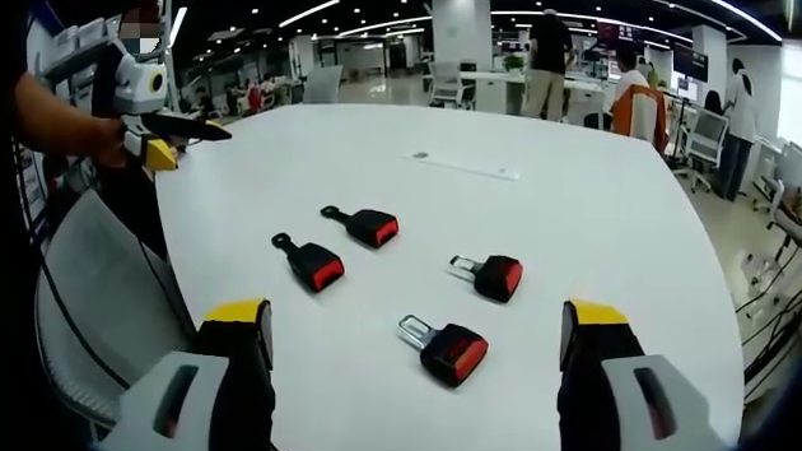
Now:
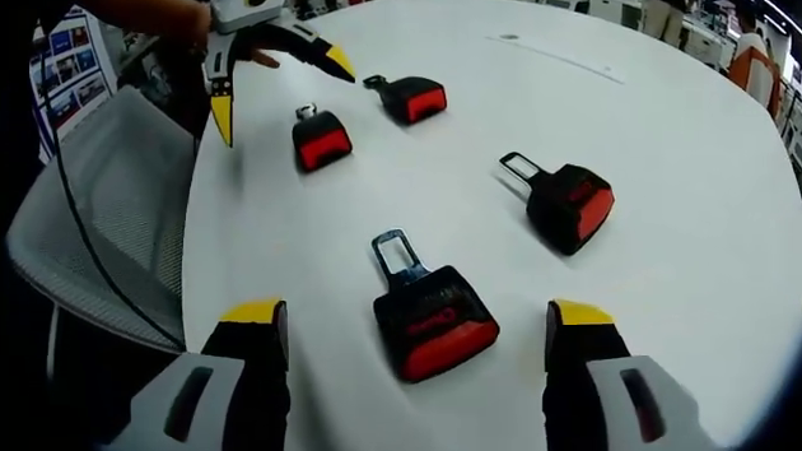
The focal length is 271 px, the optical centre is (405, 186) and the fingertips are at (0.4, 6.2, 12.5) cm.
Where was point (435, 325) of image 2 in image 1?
[460, 348]
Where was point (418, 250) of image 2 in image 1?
[426, 322]
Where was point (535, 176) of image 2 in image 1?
[473, 267]
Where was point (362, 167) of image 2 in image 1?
[356, 283]
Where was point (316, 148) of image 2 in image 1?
[321, 274]
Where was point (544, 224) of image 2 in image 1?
[487, 291]
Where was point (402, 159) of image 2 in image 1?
[384, 273]
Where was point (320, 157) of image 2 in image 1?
[324, 280]
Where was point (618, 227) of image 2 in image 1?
[533, 280]
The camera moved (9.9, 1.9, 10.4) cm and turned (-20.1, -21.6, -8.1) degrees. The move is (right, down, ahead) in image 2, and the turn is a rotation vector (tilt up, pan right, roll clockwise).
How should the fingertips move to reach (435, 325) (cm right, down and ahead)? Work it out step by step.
Match in image 1: (460, 348)
Lens distortion: significant, but it mostly cancels in the depth
Corrected for the turn = (460, 348) rotated by (20.1, 21.6, 8.1) degrees = (546, 263)
Disparity in x = 546 − 435 = 111 px
Pixels from centre = 546 − 405 = 141 px
Depth = (focal length × move right − pixels from centre × move ahead) / disparity = (271 × 9.9 − 141 × 10.4) / 111 = (2682.9 − 1466.4) / 111 = 1216.5 / 111 = 11.0 cm
Right of the camera ≈ 1.4 cm
Down from the camera ≈ 6.3 cm
Offset = (right, down, depth) − fingertips = (1.4, 6.3, 11.0) − (0.4, 6.2, 12.5) = (1.0, 0.1, -1.5) cm
Is that point where the fingertips would close? yes
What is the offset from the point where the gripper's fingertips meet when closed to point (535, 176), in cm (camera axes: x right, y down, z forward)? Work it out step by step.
Match in image 1: (473, 267)
Lens distortion: too large to triangulate
Depth ≈ 17.2 cm
Right of the camera ≈ 9.0 cm
Down from the camera ≈ -0.7 cm
Offset = (right, down, depth) − fingertips = (9.0, -0.7, 17.2) − (0.4, 6.2, 12.5) = (8.6, -6.9, 4.7) cm
Is that point where the fingertips would close? no
